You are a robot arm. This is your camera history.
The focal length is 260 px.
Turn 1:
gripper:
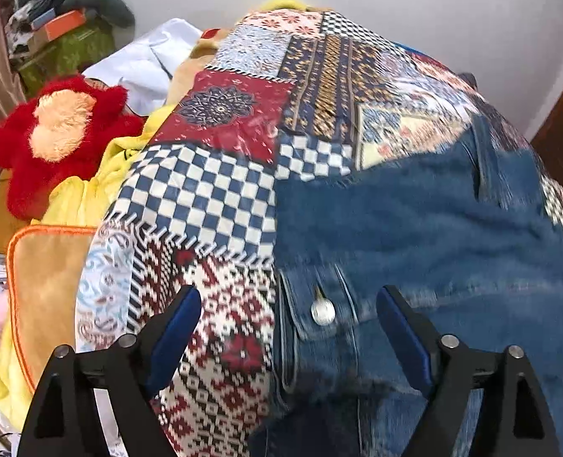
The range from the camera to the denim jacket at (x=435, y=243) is 20.3 centimeters.
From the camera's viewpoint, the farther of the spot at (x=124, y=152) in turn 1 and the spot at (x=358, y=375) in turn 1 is the spot at (x=124, y=152) in turn 1.
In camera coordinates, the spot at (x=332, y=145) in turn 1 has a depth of 29.3 centimeters.
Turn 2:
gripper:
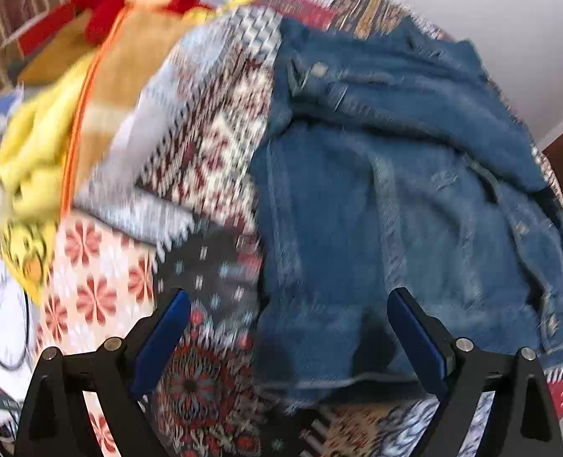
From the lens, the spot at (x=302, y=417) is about 11.3 centimeters away.
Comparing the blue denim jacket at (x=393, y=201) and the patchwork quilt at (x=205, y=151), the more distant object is the patchwork quilt.
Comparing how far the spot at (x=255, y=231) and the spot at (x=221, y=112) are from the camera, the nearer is the spot at (x=255, y=231).
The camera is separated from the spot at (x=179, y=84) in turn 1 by 35.6 centimeters.
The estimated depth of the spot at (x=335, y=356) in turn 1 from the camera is 17.2 centimeters.
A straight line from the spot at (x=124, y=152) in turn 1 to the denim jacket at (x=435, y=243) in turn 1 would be 39.4 centimeters long.
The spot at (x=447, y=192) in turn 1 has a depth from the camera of 22.9 centimeters.
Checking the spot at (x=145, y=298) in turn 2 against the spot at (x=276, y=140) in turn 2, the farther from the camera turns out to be the spot at (x=276, y=140) in turn 2.
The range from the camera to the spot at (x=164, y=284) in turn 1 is 20.9 centimeters.
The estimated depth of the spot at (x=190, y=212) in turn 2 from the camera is 20.9 centimeters.
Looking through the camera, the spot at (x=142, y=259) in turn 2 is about 19.8 centimeters away.
